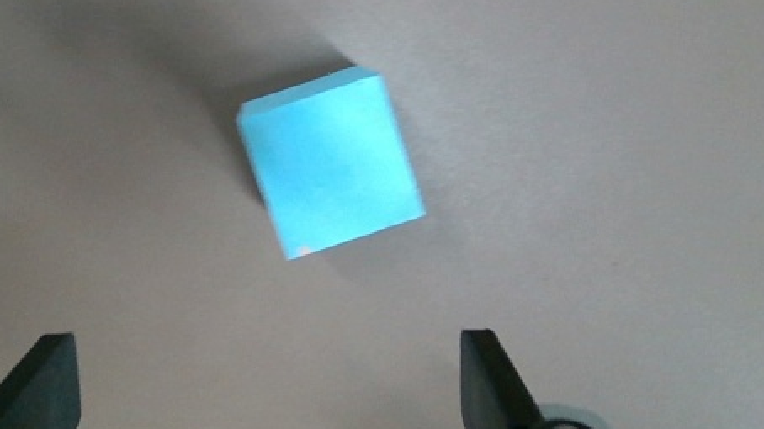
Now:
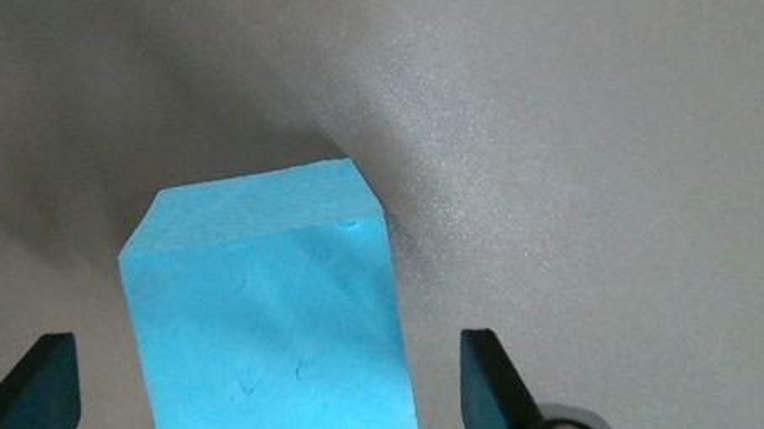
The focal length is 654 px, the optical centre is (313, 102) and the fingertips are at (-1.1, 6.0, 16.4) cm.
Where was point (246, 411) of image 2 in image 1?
[320, 199]
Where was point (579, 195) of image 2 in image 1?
[508, 68]
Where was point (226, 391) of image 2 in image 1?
[307, 190]
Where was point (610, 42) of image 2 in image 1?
out of view
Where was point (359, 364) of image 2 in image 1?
[380, 165]
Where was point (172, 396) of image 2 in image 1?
[278, 196]
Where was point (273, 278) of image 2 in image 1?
[326, 123]
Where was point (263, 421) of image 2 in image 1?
[330, 204]
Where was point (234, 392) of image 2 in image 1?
[312, 190]
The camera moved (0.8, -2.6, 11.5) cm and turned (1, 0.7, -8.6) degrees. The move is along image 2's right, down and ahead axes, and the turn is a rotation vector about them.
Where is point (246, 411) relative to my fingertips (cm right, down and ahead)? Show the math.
Match in image 1: (320, 199)
Lens distortion: small
With the camera's turn undone = (320, 199) rotated by (-1, -0.7, 8.6) degrees = (297, 210)
Parallax in y = 210 − 411 = -201 px
Pixels from centre = 210 − 102 = 108 px
Depth = (focal length × move down − pixels from centre × move ahead) ÷ parallax = (654 × (-2.6) − 108 × 11.5) ÷ (-201) = (-1700.4 − 1242) ÷ (-201) = -2942.4 ÷ (-201) = 14.6 cm
Right of the camera = (x − centre x) × depth ÷ focal length = (246 − 313) × 14.6 ÷ 654 = -1.5 cm
Down from the camera = (y − centre y) × depth ÷ focal length = (411 − 102) × 14.6 ÷ 654 = 6.9 cm
Offset = (right, down, depth) − fingertips = (-1.5, 6.9, 14.6) − (-1.1, 6.0, 16.4) = (-0.4, 0.9, -1.8) cm
Would closing now pinch that exact spot? yes
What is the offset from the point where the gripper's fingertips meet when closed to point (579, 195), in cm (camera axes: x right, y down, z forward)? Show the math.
Match in image 1: (508, 68)
Lens distortion: small
With the camera's turn undone = (508, 68) rotated by (-1, -0.7, 8.6) degrees = (501, 108)
Parallax in y = 108 − 195 = -87 px
Pixels from centre = 108 − 102 = 6 px
Depth = (focal length × move down − pixels from centre × move ahead) ÷ parallax = (654 × (-2.6) − 6 × 11.5) ÷ (-87) = (-1700.4 − 69) ÷ (-87) = -1769.4 ÷ (-87) = 20.3 cm
Right of the camera = (x − centre x) × depth ÷ focal length = (579 − 313) × 20.3 ÷ 654 = 8.3 cm
Down from the camera = (y − centre y) × depth ÷ focal length = (195 − 102) × 20.3 ÷ 654 = 2.9 cm
Offset = (right, down, depth) − fingertips = (8.3, 2.9, 20.3) − (-1.1, 6.0, 16.4) = (9.4, -3.1, 3.9) cm
Would closing now pinch that exact spot? no
